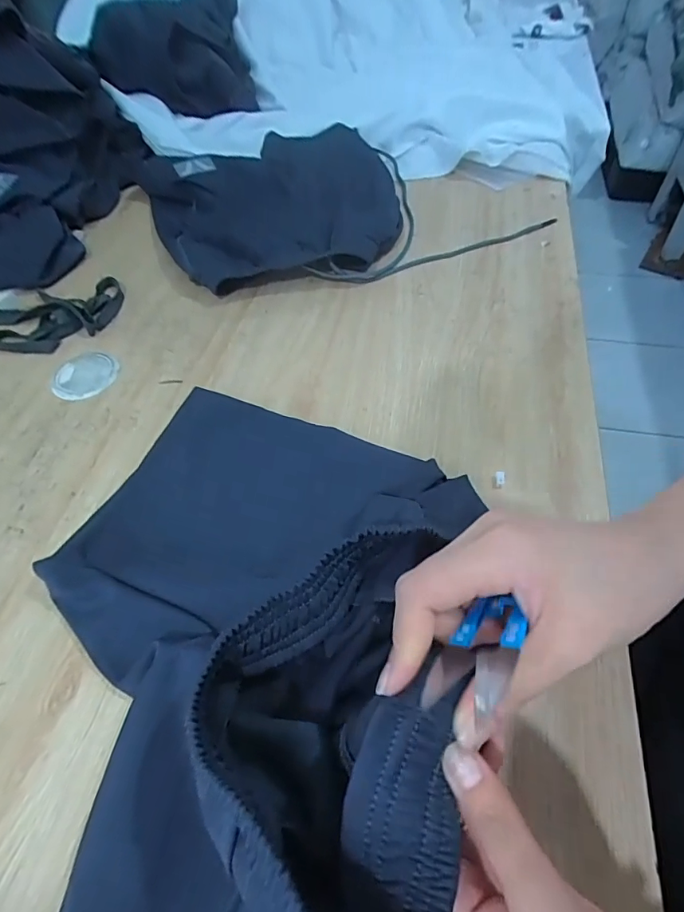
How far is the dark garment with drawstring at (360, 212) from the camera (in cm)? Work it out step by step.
Edges: (175, 263), (554, 219)
Real size ≈ 50.8 cm
Size in the image = √((554 − 175)² + (263 − 219)²) = 382 px
Focal length ≈ 480 px
Distance = focal length × real size ÷ size in the image = 480 × 50.8 ÷ 382 = 63.8 cm
